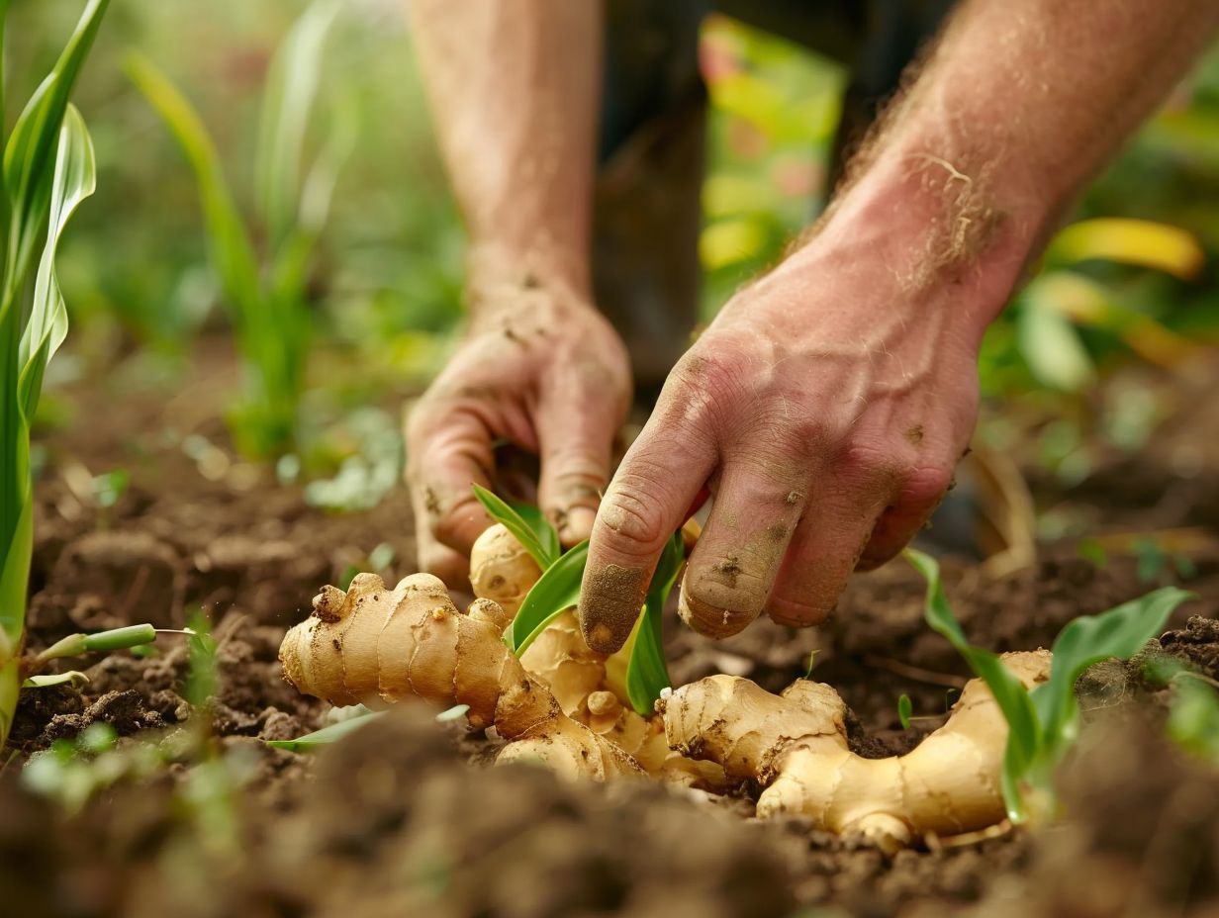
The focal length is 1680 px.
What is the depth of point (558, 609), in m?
0.714
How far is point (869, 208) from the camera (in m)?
0.753
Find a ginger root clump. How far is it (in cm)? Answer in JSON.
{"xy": [840, 775], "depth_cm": 63.1}
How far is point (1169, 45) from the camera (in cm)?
80.0
